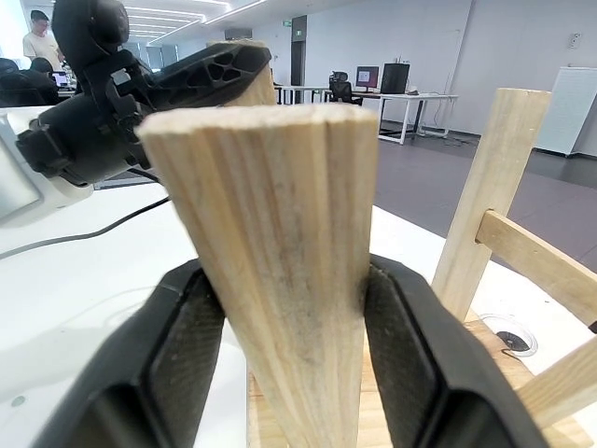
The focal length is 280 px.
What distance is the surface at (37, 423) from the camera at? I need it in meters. 0.211
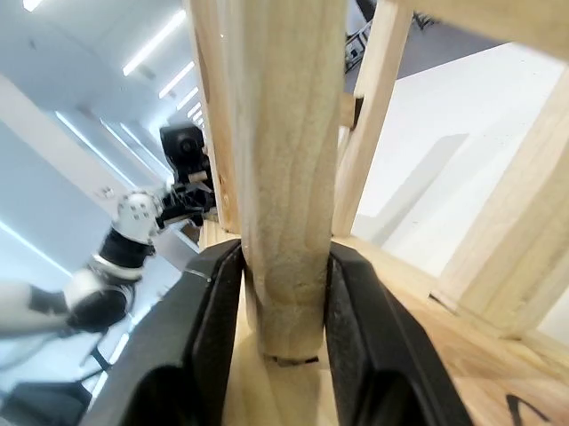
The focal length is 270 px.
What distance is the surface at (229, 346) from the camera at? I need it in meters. 0.077
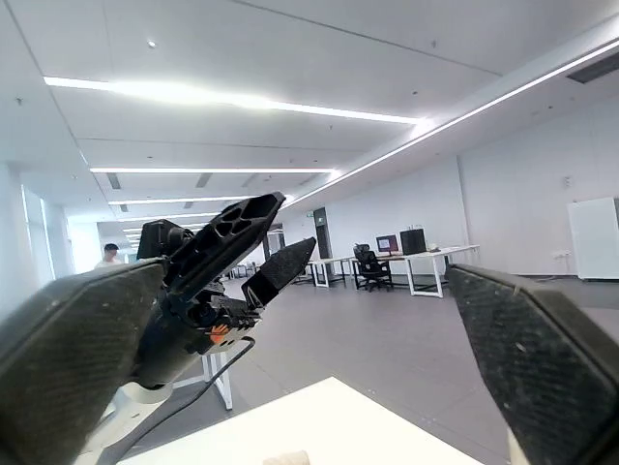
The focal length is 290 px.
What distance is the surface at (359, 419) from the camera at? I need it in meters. 0.627
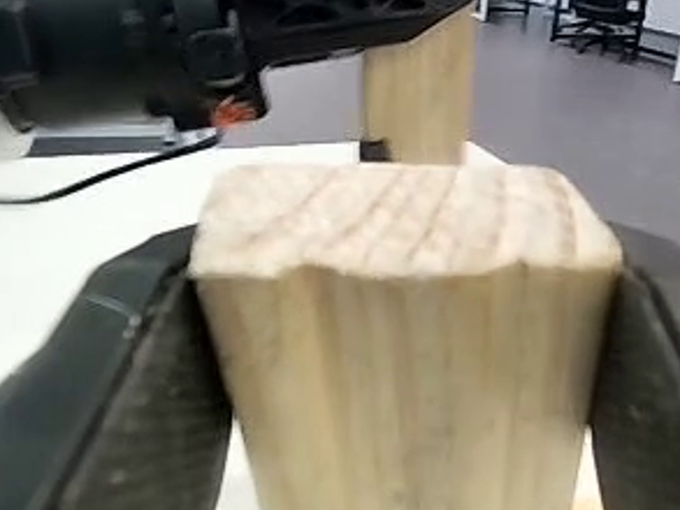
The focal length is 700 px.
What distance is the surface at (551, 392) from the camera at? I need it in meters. 0.082
